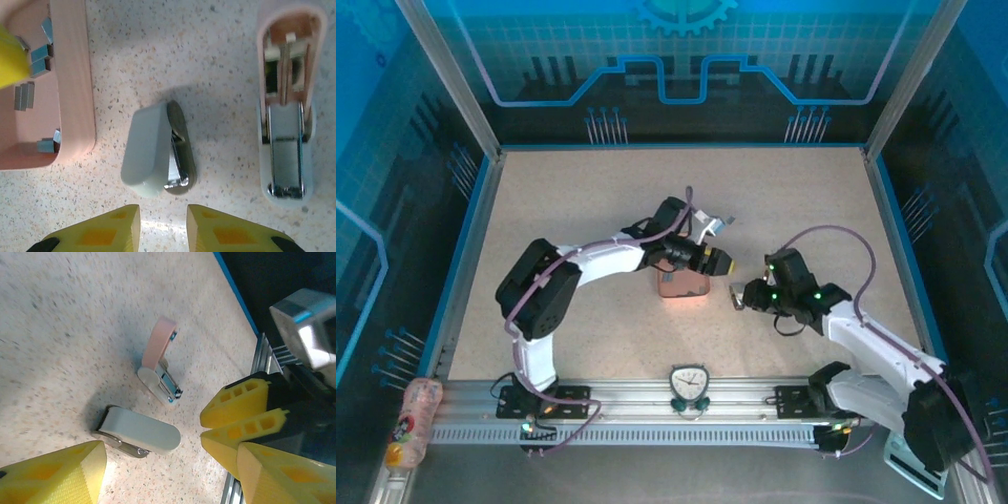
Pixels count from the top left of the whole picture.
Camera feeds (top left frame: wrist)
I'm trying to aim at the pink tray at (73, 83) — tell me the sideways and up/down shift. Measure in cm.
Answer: Left 7.0 cm and up 3.3 cm
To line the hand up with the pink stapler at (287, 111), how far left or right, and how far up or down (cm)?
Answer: Right 6.6 cm and up 3.3 cm
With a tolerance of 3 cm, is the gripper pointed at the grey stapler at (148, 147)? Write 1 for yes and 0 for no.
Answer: 1
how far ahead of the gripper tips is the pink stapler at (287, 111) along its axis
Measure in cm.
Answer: Approx. 3.9 cm
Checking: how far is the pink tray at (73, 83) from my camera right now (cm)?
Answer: Approx. 17.1 cm
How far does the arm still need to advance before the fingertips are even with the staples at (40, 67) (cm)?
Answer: Approx. 15.7 cm
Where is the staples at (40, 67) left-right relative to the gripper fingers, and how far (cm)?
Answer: Left 12.4 cm
